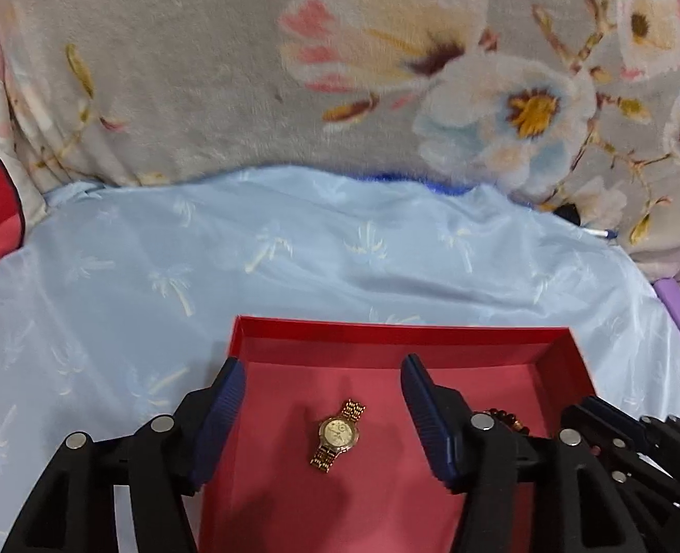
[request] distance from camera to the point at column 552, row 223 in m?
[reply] 0.348
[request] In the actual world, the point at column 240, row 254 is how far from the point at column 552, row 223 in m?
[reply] 0.378
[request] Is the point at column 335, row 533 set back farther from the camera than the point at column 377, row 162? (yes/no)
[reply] No
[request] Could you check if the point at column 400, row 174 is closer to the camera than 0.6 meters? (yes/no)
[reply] Yes
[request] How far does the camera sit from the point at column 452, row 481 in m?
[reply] 0.064
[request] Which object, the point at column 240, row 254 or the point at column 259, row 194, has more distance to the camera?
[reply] point at column 259, row 194
